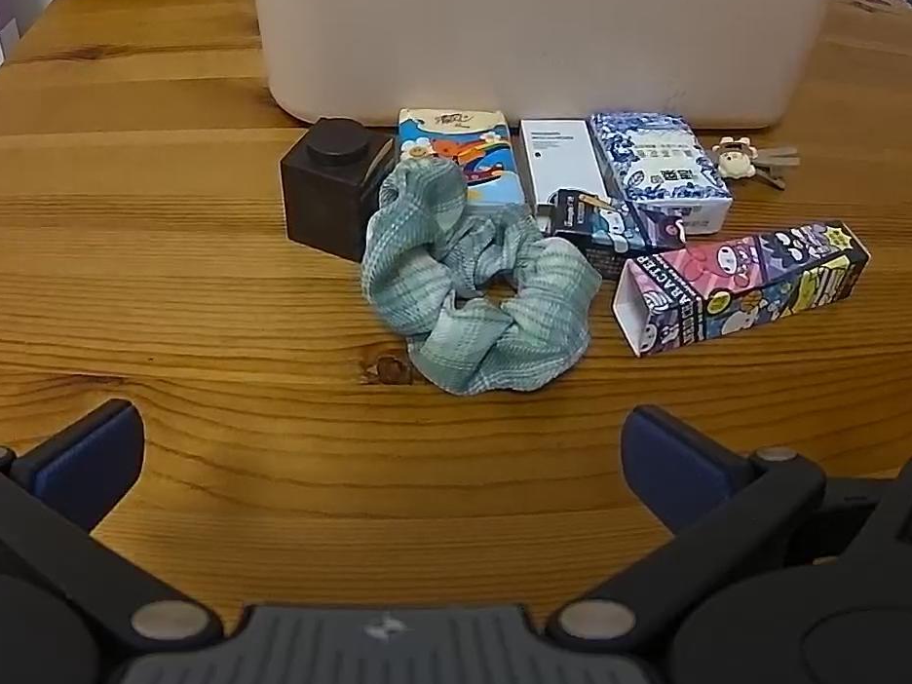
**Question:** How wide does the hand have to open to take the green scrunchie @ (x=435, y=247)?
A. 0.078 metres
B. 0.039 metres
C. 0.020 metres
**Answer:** A

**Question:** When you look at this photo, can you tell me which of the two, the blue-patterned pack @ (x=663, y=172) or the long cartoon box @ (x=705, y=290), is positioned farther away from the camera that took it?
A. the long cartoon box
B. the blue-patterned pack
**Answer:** B

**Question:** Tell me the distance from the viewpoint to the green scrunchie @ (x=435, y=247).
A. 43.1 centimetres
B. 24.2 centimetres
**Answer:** B

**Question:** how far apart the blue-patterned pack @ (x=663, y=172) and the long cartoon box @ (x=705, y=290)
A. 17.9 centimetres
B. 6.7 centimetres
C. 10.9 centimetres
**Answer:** B

